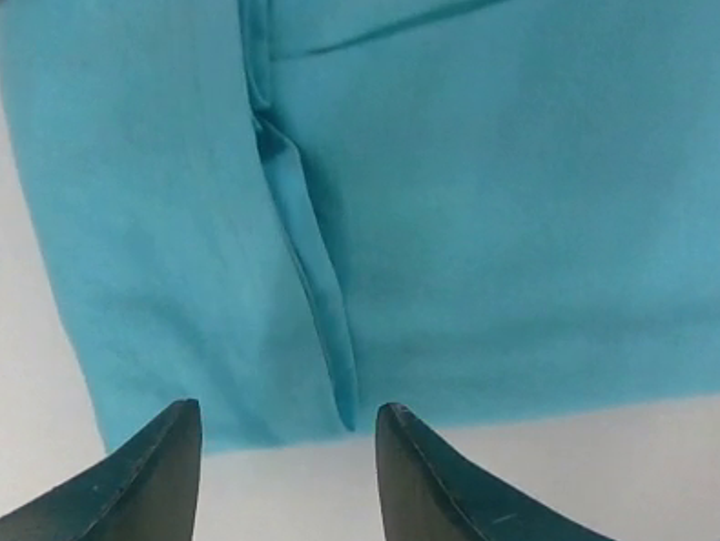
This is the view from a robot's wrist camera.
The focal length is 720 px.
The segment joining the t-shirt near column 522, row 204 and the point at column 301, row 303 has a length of 7.0cm.
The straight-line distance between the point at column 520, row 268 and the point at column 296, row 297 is 6.6cm.
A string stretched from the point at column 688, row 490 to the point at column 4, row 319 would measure 22.4cm.
